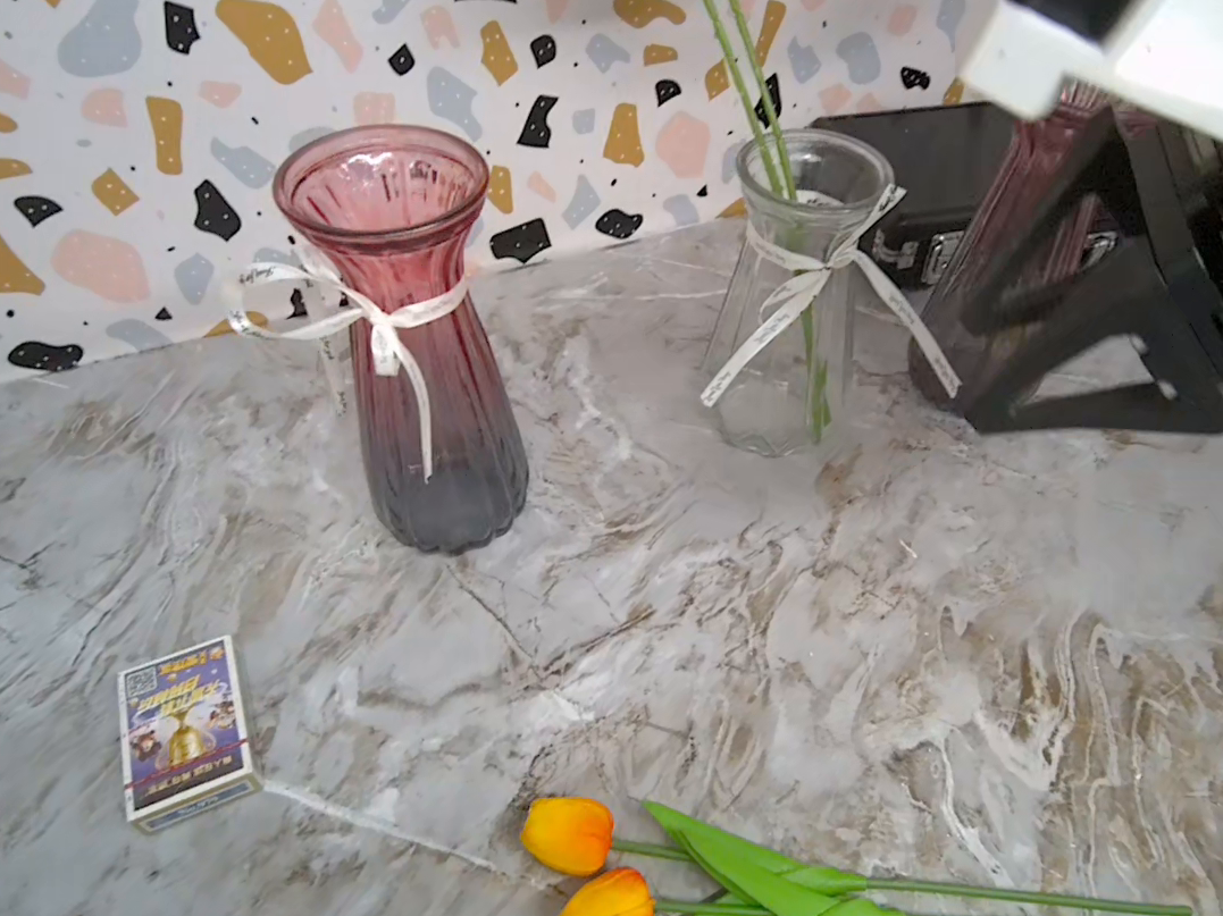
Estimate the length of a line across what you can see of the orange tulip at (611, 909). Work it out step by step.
Real span: about 4.1 cm
Edge pixels: (564, 909), (654, 909)
Span in pixels = 654 - 564 = 90 px
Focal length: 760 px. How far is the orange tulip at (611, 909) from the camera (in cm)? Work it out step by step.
Distance = focal length * real span / span in pixels = 760 * 4.1 / 90 = 34.6 cm
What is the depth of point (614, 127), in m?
0.68
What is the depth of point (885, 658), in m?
0.46
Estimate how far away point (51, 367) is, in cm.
59.1
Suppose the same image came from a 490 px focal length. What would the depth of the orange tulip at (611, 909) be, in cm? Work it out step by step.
Distance = focal length * real span / span in pixels = 490 * 4.1 / 90 = 22.3 cm
